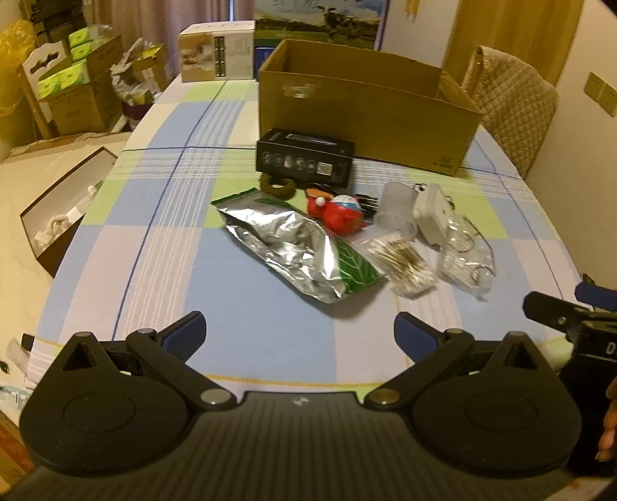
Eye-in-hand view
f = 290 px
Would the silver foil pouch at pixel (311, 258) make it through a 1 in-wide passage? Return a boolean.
false

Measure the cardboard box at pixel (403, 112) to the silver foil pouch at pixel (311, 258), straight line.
10.1 in

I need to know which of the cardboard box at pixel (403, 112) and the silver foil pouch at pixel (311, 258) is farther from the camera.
the cardboard box

